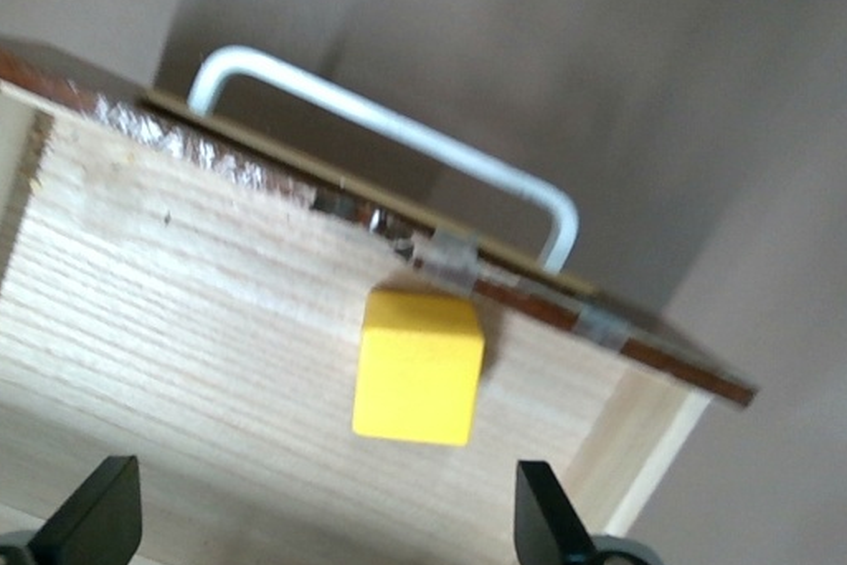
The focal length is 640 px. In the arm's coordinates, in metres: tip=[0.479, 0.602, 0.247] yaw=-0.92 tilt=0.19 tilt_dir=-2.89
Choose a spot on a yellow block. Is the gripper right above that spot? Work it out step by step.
Yellow block: at (421, 339)
Spot straight below the gripper: (366, 309)
Error right in the picture ≈ 0.023 m
Error up in the picture ≈ -0.008 m
Picture right, in the arm's axes = (cos(yaw), sin(yaw)) = (cos(-0.92), sin(-0.92)) = (0.606, -0.796)
Picture up, in the arm's axes = (-sin(yaw), cos(yaw)) = (0.796, 0.606)
Move = error right * picture right + error up * picture up = 0.023 * (0.606, -0.796) + (-0.008) * (0.796, 0.606) = (0.008, -0.023) m
Target = tip + move = (0.479, 0.602) + (0.008, -0.023) = (0.487, 0.579) m
Length of the move = sqrt(0.008^2 + (-0.023)^2) = 0.024 m
Lined up (within 0.02 m)? 0.024 >= 0.02, so no
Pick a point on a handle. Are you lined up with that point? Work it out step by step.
Handle: at (233, 60)
Spot straight below the gripper: (366, 309)
Error right in the picture ≈ -0.049 m
Error up in the picture ≈ 0.102 m
Picture right, in the arm's axes = (cos(yaw), sin(yaw)) = (cos(-0.92), sin(-0.92)) = (0.606, -0.796)
Picture up, in the arm's axes = (-sin(yaw), cos(yaw)) = (0.796, 0.606)
Move = error right * picture right + error up * picture up = -0.049 * (0.606, -0.796) + 0.102 * (0.796, 0.606) = (0.051, 0.101) m
Target = tip + move = (0.479, 0.602) + (0.051, 0.101) = (0.530, 0.703) m
Length of the move = sqrt(0.051^2 + 0.101^2) = 0.113 m
Lined up (within 0.02 m)? 0.113 >= 0.02, so no
